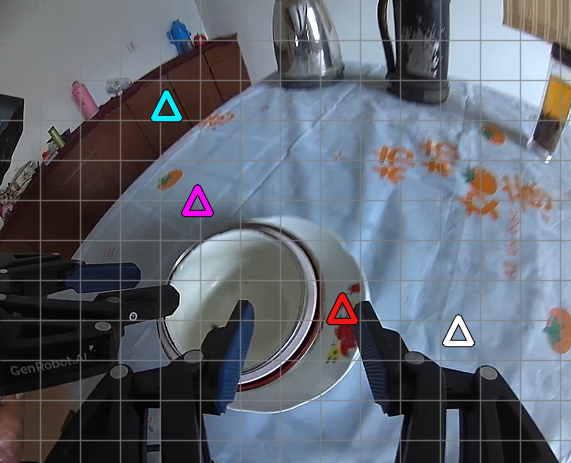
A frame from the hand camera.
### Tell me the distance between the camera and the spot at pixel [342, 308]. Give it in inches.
approx. 7.8 inches

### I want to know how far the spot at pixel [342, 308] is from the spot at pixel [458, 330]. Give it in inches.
approx. 4.6 inches

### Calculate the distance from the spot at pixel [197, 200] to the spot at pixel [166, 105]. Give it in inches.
approx. 73.1 inches

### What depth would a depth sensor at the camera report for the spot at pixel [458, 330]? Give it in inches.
approx. 7.3 inches

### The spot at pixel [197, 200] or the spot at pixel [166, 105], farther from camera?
the spot at pixel [166, 105]

